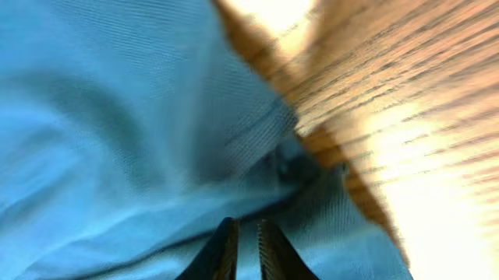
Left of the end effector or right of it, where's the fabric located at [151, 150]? It's left for the fabric located at [151, 150].
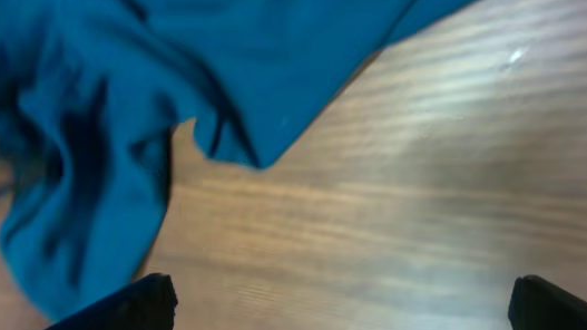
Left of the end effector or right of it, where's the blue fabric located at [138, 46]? It's left for the blue fabric located at [138, 46].
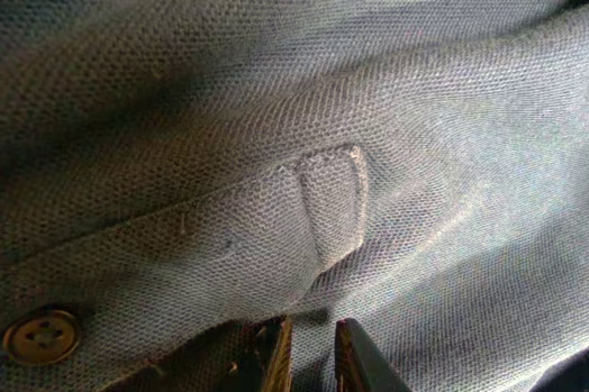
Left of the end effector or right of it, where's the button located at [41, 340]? It's left for the button located at [41, 340].
